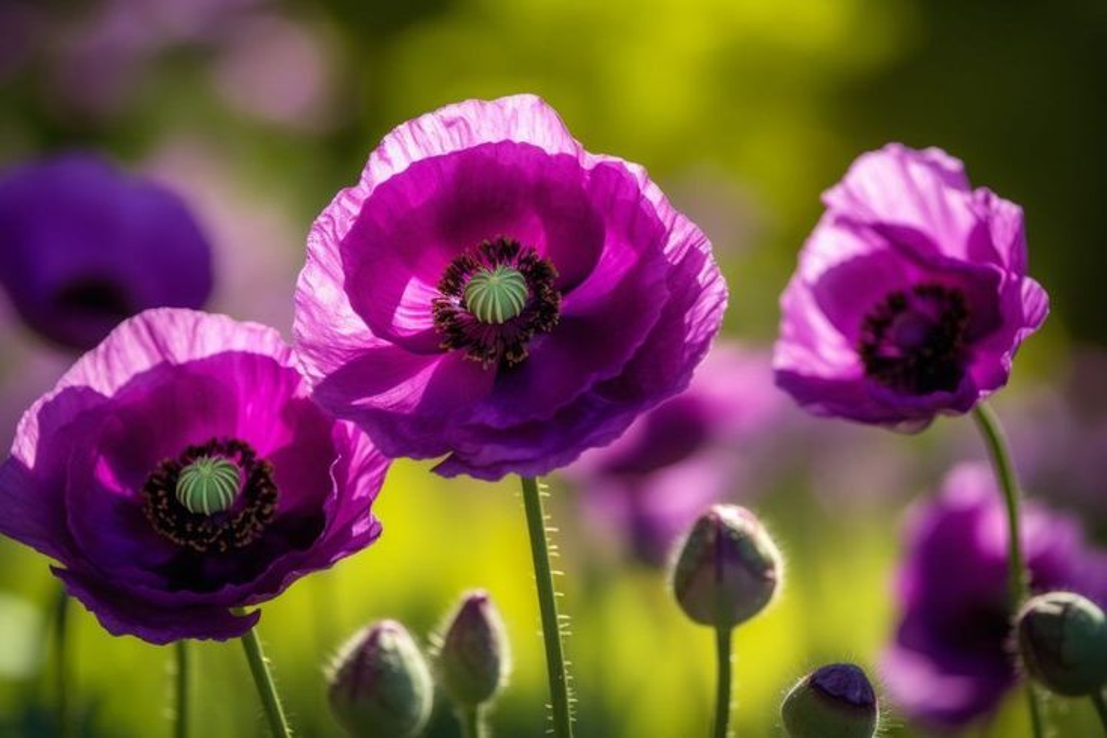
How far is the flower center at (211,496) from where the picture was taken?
Roughly 0.611m from the viewpoint.
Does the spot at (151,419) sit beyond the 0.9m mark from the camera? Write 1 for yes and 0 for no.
0
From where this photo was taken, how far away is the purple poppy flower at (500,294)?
Maybe 0.621m.
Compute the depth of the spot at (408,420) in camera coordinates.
I'd say 0.603m.
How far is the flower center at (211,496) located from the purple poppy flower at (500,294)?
Estimated: 0.077m.
